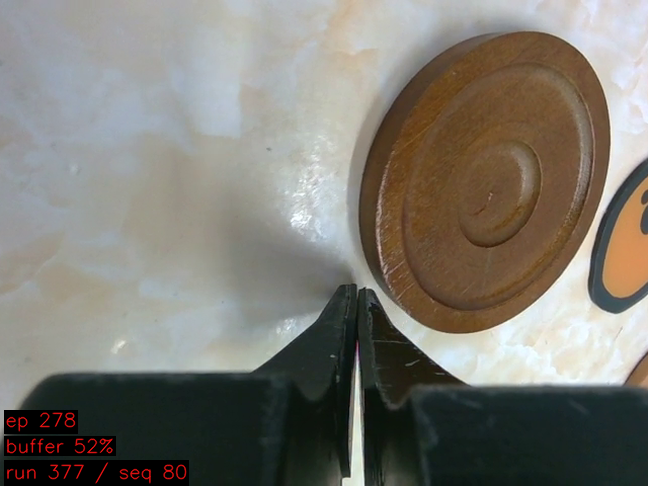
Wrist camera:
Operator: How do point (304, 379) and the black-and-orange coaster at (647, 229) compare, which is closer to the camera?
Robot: point (304, 379)
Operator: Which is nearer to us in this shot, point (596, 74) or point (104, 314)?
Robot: point (104, 314)
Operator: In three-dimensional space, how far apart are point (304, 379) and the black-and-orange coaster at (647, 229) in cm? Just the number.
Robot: 22.5
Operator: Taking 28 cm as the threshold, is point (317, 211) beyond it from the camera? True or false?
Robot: false
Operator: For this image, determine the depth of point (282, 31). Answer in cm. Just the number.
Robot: 11.4
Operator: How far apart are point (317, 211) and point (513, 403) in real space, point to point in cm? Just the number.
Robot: 10.9
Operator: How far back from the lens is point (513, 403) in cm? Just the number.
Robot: 3.1
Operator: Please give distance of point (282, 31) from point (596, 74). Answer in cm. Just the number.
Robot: 12.9
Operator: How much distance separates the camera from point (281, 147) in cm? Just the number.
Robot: 12.5
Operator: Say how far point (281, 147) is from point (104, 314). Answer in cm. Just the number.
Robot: 6.6
